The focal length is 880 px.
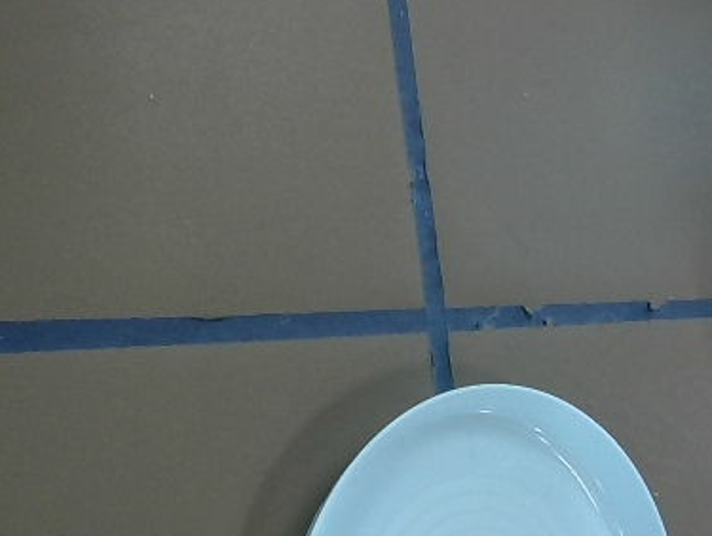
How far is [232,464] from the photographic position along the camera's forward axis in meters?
0.30

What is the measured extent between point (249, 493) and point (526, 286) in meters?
0.16

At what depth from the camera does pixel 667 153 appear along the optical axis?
1.489ft

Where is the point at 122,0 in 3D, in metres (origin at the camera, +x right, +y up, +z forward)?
(-0.082, 0.094, 0.317)

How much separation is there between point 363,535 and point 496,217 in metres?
0.15

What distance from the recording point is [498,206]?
1.275 feet

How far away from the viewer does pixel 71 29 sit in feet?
1.00

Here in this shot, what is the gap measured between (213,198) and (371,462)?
11.1 cm

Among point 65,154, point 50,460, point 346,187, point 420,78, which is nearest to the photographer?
point 50,460

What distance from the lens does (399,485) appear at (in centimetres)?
33.1

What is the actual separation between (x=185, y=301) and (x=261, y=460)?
0.06 m

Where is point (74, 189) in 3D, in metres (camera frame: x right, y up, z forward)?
(-0.093, 0.026, 0.296)

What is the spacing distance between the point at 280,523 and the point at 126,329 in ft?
0.28

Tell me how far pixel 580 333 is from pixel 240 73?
0.621 ft

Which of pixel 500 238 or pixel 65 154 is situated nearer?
pixel 65 154

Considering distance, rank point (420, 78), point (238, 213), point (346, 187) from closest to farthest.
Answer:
point (238, 213) < point (346, 187) < point (420, 78)

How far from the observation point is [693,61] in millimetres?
479

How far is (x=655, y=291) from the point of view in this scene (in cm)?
43.0

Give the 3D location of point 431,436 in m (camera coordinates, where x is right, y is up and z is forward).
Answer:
(0.029, -0.065, 0.338)

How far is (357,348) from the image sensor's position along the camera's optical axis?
0.34m

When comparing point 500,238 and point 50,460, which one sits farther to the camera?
point 500,238

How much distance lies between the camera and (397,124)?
0.37 metres

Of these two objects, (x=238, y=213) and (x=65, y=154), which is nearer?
(x=65, y=154)
